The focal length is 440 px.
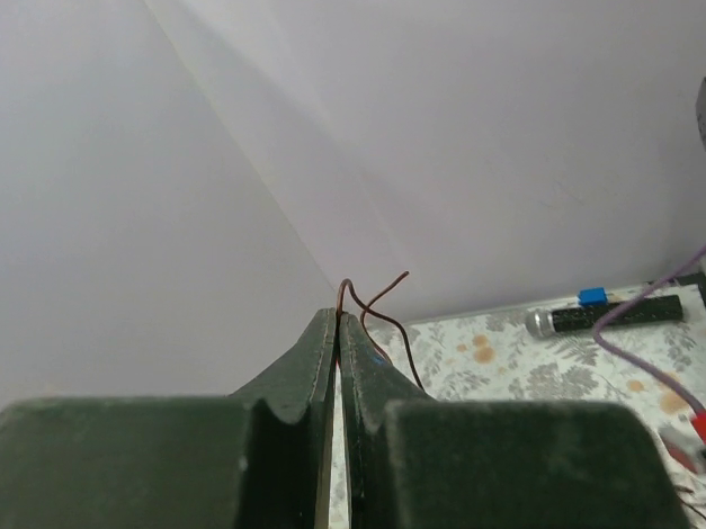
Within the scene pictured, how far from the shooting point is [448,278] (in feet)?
3.129

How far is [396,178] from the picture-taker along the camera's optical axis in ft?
2.770

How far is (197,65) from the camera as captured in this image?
0.845m

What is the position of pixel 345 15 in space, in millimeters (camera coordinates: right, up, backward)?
(-12, 390, -690)

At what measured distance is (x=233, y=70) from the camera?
824 millimetres

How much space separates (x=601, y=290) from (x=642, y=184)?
0.617 feet

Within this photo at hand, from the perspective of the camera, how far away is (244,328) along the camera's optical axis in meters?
0.838

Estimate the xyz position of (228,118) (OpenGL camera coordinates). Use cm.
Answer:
(-25.7, 30.0, -90.3)

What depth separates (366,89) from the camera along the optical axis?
0.754 m

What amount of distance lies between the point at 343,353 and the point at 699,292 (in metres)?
0.831

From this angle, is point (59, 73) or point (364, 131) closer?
point (59, 73)

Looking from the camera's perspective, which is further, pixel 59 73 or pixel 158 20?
pixel 158 20

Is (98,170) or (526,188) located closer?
(98,170)

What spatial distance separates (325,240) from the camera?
1.023m

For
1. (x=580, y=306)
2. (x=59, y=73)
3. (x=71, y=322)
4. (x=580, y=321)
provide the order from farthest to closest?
(x=580, y=306)
(x=580, y=321)
(x=59, y=73)
(x=71, y=322)

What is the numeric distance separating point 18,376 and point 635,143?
90.1 cm

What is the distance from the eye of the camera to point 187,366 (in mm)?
715

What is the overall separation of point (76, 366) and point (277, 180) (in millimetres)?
543

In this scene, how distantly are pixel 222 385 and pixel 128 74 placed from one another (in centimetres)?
55.8

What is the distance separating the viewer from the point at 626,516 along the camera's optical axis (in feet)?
0.096

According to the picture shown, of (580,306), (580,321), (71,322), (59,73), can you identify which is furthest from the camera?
(580,306)

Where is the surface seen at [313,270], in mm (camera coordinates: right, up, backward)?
(-95, -15, -1066)

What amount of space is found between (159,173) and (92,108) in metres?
0.137
